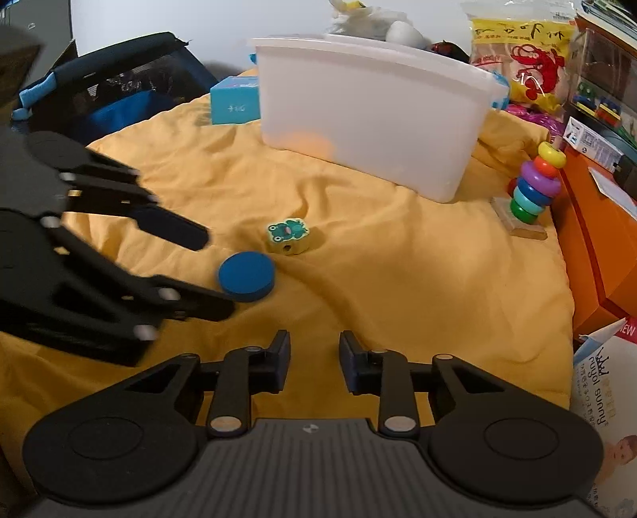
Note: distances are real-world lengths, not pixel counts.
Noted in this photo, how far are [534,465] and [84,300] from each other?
12.4 centimetres

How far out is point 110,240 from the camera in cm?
20.0

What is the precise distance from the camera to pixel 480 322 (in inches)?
6.73

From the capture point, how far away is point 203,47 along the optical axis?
80.8cm

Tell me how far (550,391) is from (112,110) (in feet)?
2.813

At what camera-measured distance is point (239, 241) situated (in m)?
0.211

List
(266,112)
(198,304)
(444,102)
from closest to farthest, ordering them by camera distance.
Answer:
(198,304), (444,102), (266,112)

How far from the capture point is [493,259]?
21.1 cm

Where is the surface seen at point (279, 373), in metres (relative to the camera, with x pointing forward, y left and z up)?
(0.099, 0.013, -0.037)

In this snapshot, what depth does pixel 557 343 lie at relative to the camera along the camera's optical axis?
152 mm

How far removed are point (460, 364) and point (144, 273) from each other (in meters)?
0.200

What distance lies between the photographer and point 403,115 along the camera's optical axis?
0.227 meters

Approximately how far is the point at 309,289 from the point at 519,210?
9.23 inches

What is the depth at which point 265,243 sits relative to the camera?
0.209 meters

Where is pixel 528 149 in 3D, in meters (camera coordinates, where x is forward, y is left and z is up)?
(0.277, -0.264, 0.146)

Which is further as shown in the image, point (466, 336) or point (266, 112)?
point (266, 112)

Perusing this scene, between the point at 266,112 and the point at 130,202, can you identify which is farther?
the point at 266,112

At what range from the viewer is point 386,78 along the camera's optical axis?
20.7 cm

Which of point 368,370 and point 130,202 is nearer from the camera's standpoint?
point 368,370

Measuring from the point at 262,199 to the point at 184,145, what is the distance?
15.1cm

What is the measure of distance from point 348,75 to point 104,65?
1.685 feet

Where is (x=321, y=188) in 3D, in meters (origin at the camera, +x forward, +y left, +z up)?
(0.249, -0.005, 0.068)

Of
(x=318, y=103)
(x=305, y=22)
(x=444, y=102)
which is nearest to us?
(x=444, y=102)
